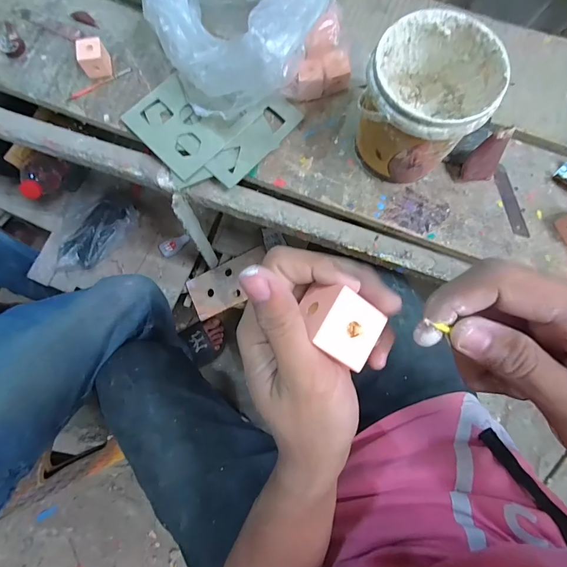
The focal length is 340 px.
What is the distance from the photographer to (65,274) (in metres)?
0.72

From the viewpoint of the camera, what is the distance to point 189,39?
1.294 ft

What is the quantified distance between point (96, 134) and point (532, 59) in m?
0.60

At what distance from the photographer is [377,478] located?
1.141 ft

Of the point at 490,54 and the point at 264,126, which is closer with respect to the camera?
the point at 490,54

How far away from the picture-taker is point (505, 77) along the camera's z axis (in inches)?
12.50

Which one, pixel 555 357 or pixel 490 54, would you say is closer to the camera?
pixel 555 357

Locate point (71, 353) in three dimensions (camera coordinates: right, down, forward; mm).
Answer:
(-275, 91, 436)

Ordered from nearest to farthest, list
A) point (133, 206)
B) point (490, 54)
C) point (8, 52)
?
point (490, 54)
point (8, 52)
point (133, 206)

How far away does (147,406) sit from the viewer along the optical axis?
0.42 m

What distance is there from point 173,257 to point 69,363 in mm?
344

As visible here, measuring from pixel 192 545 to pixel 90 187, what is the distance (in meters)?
0.74

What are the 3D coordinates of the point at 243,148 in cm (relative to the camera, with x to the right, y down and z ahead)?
(-5.1, -17.0, 43.0)

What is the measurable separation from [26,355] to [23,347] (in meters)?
0.01

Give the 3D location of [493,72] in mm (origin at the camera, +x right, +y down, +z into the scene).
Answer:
(203, -203, 335)

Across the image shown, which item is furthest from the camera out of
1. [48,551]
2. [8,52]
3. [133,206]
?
[48,551]

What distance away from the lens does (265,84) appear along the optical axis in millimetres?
355

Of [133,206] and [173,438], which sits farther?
[133,206]

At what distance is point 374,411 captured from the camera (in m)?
0.41

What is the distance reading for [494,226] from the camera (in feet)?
1.38

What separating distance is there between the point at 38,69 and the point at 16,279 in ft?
1.46

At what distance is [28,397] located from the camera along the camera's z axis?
0.41 metres

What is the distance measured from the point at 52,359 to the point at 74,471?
1.151ft
